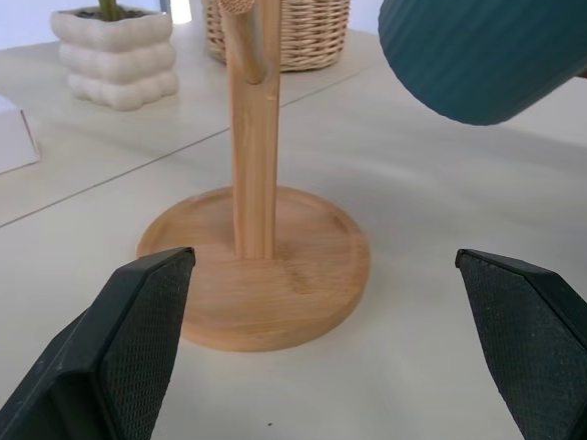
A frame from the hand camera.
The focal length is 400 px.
Determine whether the spot at column 211, row 205 is located at a distance greater than 370 mm from the camera. Return a boolean.
False
Please report the distance between the lens and the spot at column 356, row 277. Measure in mm.
203
Distance from camera: which is greater, the spot at column 440, row 59 or the spot at column 358, row 244?
spot at column 358, row 244
Tell me how far into the scene the spot at column 231, row 35 sits, measured from the camera. Measure in mm.
109
what depth is the spot at column 481, row 75 at
Measure in mm.
129
